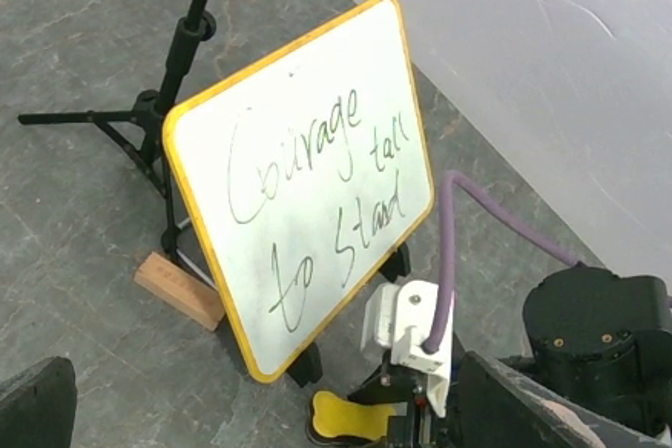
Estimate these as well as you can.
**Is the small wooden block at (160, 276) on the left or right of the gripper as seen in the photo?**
left

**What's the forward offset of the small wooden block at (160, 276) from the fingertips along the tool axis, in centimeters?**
25.4

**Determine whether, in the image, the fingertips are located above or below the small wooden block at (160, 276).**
below

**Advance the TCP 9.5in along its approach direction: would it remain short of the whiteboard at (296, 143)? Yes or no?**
yes

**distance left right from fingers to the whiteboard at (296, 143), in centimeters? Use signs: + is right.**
+2.2

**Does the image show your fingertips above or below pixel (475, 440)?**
above

